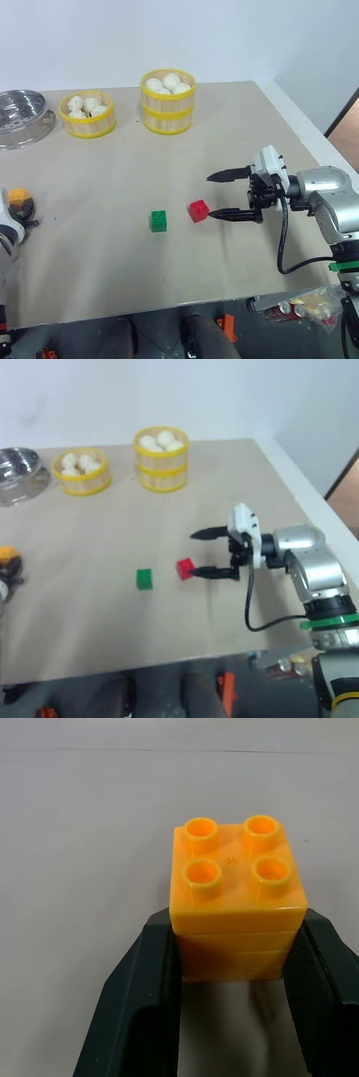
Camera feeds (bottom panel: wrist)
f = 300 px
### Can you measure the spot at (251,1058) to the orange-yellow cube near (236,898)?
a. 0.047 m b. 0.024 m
a.

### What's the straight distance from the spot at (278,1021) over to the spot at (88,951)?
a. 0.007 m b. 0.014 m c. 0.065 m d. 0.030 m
c.

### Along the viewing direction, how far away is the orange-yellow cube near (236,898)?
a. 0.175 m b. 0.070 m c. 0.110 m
b.

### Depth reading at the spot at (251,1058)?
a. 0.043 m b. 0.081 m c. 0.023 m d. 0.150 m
b.

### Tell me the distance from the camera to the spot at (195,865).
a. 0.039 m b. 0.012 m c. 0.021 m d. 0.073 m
d.

